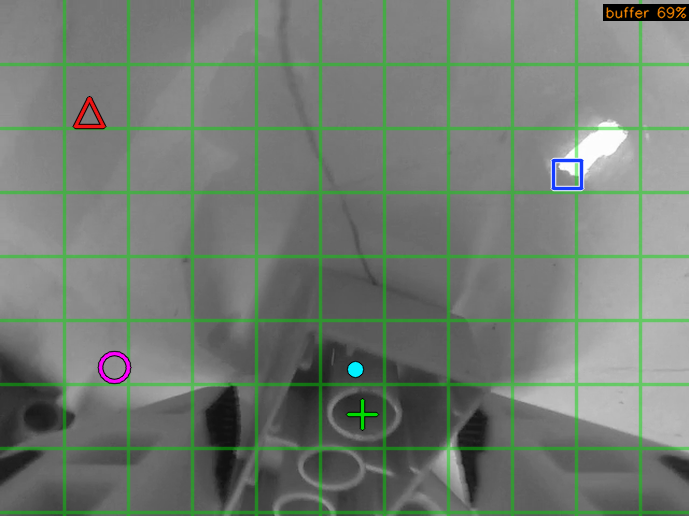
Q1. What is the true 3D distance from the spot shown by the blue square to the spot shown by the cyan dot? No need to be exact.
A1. roughly 2 in

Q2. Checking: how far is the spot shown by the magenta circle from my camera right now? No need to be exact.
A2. roughly 4 in

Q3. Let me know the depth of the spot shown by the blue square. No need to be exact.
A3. roughly 3 in

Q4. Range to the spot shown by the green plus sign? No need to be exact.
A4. roughly 3 in

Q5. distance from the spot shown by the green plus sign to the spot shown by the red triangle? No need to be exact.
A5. roughly 3 in

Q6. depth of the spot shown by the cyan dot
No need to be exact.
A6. roughly 3 in

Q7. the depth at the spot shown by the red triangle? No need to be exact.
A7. roughly 3 in

